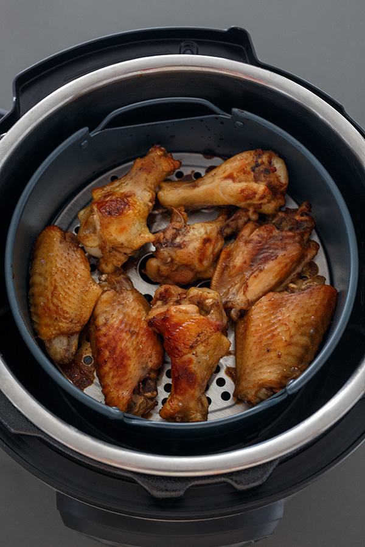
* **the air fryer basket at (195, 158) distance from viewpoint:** 46.7cm
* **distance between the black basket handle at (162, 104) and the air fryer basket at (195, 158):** 4.6cm
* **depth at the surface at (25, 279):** 42.9cm
